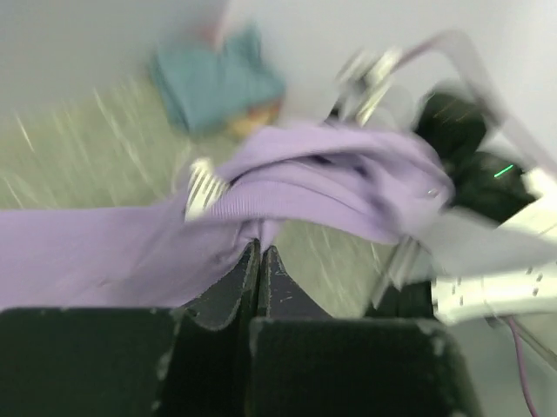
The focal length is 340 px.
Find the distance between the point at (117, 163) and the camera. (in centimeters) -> Around 62.1 cm.
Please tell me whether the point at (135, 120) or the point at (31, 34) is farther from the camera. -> The more distant is the point at (135, 120).
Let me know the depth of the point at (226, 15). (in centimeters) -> Estimated at 84.4 cm.
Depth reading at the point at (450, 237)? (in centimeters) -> 84.8 cm from the camera.
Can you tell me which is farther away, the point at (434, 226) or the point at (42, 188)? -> It's the point at (434, 226).
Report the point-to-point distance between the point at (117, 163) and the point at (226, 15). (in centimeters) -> I get 49.0 cm.
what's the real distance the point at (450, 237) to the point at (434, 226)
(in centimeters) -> Approximately 4.7 cm.
